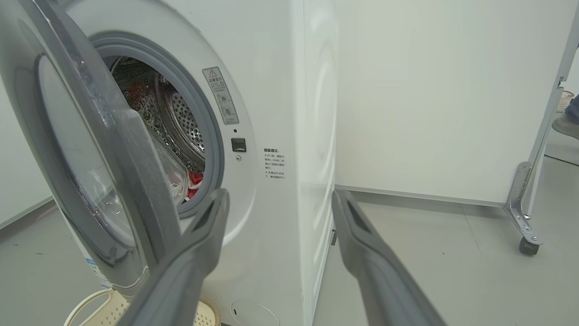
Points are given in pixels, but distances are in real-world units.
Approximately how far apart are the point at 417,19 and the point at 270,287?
745 millimetres

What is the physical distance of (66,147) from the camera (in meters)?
0.456

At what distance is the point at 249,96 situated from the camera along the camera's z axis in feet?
1.071

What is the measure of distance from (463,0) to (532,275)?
28.48 inches

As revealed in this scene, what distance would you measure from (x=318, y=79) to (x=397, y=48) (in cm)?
46.7

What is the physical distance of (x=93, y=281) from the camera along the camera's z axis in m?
0.690

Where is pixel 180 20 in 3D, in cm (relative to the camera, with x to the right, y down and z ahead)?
(-13.0, -16.9, 31.8)

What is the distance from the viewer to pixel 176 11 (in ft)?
1.021

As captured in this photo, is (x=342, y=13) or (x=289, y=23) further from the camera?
(x=342, y=13)

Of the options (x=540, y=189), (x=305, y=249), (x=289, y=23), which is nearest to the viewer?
(x=289, y=23)

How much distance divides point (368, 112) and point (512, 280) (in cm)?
60.1

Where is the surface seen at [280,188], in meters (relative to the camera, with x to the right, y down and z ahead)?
(-0.013, 0.035, 0.367)

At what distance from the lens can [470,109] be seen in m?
0.777

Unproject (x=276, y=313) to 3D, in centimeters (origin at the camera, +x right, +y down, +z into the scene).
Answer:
(-2.4, 29.6, 48.3)

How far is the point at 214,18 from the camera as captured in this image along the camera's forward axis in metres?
0.301

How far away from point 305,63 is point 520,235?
3.088 ft

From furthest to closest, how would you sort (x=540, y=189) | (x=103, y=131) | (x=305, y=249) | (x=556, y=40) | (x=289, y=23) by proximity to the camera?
(x=540, y=189) → (x=556, y=40) → (x=305, y=249) → (x=289, y=23) → (x=103, y=131)

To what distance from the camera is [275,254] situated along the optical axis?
0.420 m

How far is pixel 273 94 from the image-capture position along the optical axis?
318 mm

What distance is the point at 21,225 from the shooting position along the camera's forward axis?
961 mm

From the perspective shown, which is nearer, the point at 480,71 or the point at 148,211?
the point at 148,211

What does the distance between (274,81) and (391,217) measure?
80.1 centimetres
